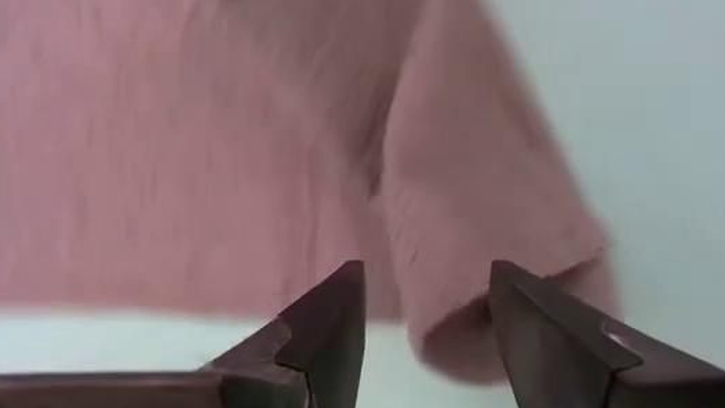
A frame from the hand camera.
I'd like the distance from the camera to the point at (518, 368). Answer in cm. 8.6 cm
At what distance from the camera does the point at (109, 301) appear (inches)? 11.0 in
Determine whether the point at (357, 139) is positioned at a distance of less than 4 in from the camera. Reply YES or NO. NO
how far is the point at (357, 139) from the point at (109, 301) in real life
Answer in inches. 7.3 in
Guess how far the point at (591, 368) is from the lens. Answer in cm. 6.0 cm
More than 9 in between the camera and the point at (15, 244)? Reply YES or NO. YES
